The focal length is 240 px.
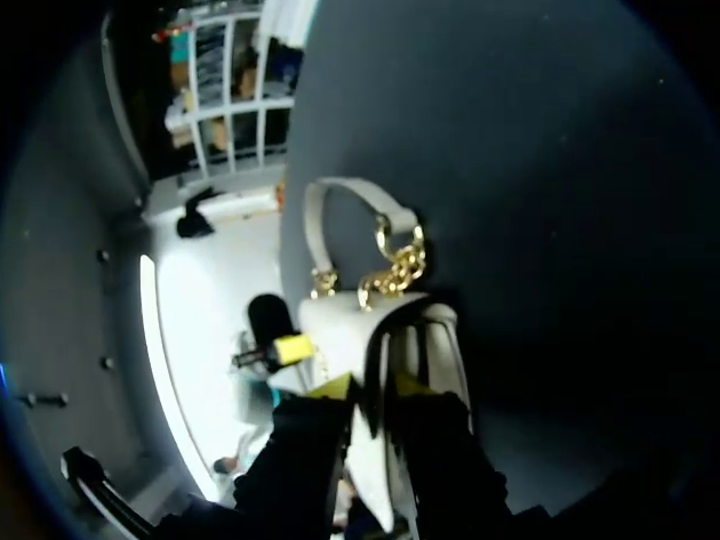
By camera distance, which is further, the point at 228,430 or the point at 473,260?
the point at 228,430

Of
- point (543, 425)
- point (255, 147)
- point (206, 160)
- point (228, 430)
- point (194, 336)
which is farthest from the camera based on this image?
point (255, 147)

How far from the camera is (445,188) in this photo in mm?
94

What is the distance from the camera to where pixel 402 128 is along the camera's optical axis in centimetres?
10.8

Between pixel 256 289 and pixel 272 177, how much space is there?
1806mm

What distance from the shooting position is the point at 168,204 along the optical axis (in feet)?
8.935

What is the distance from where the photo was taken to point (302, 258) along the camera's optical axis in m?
0.417

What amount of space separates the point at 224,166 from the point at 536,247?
13.854 ft

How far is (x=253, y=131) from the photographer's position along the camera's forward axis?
3.086 m

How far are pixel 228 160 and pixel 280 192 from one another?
4.091 feet

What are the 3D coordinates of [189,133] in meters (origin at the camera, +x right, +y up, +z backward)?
(-2.344, 1.899, -2.319)

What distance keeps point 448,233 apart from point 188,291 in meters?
3.164

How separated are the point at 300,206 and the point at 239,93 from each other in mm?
2858

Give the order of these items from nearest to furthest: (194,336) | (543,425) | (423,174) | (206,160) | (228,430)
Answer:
1. (543,425)
2. (423,174)
3. (228,430)
4. (194,336)
5. (206,160)

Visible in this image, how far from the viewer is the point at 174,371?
2016 millimetres

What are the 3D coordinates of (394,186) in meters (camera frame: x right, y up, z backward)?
(0.019, 0.046, -0.127)

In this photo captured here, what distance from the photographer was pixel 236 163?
3315 millimetres

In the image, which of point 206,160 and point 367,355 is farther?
point 206,160

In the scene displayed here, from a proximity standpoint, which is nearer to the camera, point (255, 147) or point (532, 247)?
point (532, 247)

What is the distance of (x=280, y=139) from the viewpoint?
3.458m

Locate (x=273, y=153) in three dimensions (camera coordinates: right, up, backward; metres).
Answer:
(-1.450, 1.956, -3.566)

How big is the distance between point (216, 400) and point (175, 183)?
322.1 centimetres

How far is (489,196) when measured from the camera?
75 mm
